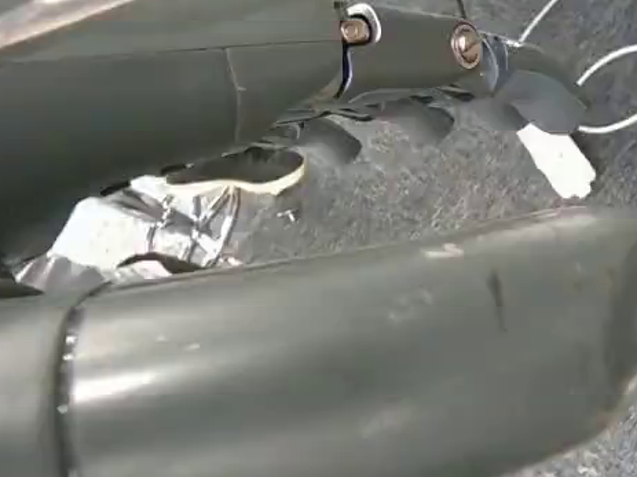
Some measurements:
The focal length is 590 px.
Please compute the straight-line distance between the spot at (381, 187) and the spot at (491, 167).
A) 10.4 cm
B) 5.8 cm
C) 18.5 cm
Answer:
C) 18.5 cm
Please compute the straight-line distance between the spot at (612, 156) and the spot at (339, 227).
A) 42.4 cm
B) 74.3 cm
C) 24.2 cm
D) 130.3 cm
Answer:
A) 42.4 cm
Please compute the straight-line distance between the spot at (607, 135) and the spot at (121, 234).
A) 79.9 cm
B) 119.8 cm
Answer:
A) 79.9 cm
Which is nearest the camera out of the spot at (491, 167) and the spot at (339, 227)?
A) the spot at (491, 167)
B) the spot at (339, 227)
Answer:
A) the spot at (491, 167)
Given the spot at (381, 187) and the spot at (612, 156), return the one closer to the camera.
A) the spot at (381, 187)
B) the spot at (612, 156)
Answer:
B) the spot at (612, 156)
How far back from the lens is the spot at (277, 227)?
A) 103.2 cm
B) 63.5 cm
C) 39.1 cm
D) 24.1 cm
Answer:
A) 103.2 cm
